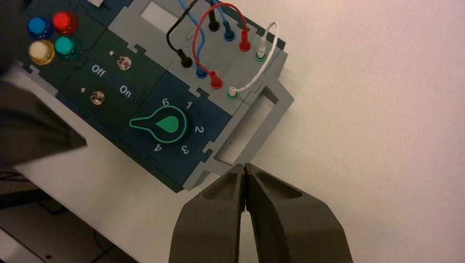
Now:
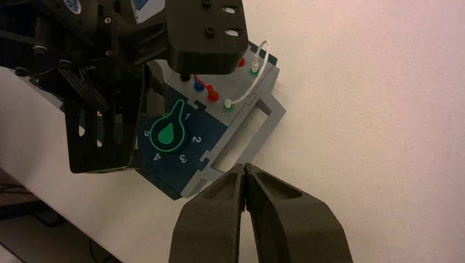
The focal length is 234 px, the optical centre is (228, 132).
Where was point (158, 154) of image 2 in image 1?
[158, 145]
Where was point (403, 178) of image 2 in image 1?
[414, 170]
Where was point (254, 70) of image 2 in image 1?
[260, 56]
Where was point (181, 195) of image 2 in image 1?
[183, 187]
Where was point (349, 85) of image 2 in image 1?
[361, 71]
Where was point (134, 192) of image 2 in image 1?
[135, 182]
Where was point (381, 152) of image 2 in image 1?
[393, 142]
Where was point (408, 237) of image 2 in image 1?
[417, 230]
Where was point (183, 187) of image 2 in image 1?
[185, 178]
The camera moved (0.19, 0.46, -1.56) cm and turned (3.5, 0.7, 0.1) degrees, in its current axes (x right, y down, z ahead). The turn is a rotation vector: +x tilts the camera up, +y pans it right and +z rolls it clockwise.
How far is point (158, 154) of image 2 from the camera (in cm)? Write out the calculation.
Same point in image 1: (158, 145)
Lens distortion: small
Without the rotation = (158, 145) rotated by (-3.5, -0.7, -0.1) degrees = (155, 160)
Disparity in y = 160 - 154 = 6 px, too small to triangulate
Depth by eye ≈ 28.7 cm
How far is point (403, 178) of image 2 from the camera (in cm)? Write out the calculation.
Same point in image 1: (414, 170)
Lens distortion: small
Without the rotation = (414, 170) rotated by (-3.5, -0.7, -0.1) degrees = (412, 184)
Disparity in x = 412 - 403 = 9 px, too small to triangulate
Depth by eye ≈ 34.7 cm
